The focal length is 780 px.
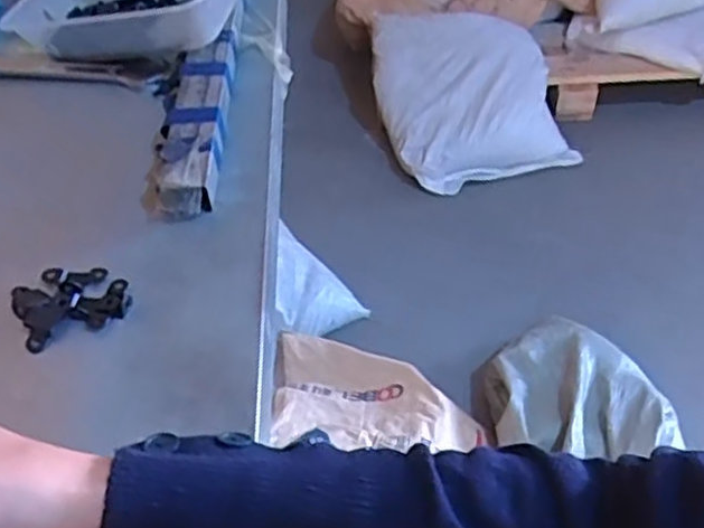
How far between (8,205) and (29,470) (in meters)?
0.265

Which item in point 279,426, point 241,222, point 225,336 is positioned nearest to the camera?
point 225,336

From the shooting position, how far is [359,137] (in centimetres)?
195.5

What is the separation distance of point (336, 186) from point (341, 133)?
20.5 cm

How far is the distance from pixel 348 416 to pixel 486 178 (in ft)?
2.720

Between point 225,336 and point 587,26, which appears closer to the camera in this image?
point 225,336

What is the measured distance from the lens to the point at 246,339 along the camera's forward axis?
16.42 inches

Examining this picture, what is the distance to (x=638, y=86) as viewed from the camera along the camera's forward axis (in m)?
2.005

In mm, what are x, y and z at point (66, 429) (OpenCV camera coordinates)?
(-135, 80, 387)

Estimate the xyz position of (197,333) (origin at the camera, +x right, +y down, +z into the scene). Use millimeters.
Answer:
(-80, 37, 422)

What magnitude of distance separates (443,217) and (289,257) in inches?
18.61

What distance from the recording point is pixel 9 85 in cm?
60.9

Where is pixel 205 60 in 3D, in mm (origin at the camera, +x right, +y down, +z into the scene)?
(-99, -139, 574)

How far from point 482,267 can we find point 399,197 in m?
0.255

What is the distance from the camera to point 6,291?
1.474 ft

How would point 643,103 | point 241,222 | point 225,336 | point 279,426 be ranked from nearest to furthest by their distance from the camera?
point 225,336 < point 241,222 < point 279,426 < point 643,103

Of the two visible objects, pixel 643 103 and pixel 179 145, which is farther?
pixel 643 103

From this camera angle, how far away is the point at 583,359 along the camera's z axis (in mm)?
1362

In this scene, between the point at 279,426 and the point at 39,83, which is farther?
the point at 279,426

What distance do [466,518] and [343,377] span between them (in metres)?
1.061

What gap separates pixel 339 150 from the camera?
184.4 cm

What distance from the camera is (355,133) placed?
1.959 meters

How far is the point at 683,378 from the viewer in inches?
69.53
